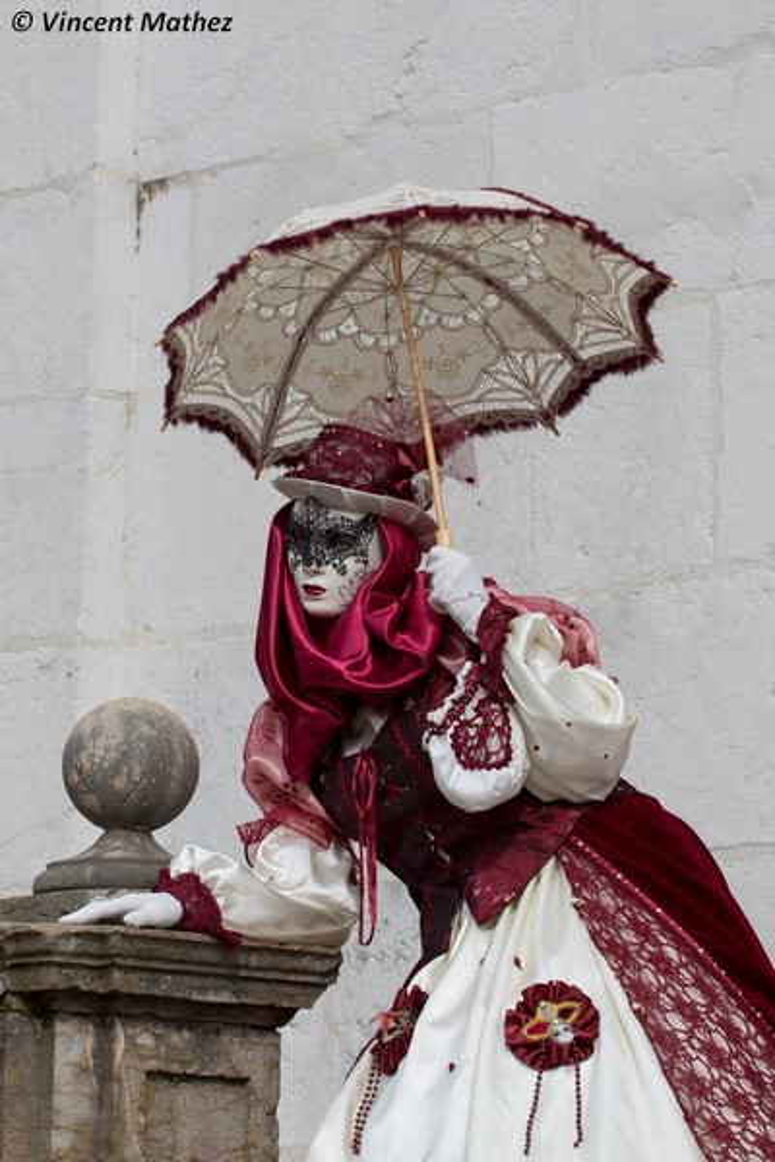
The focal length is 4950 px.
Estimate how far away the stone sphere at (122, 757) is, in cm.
913.6
